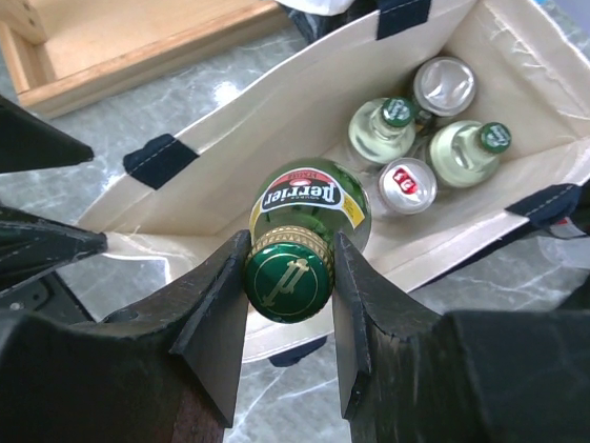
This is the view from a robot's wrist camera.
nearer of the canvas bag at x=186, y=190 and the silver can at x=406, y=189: canvas bag
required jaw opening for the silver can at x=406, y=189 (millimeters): 56
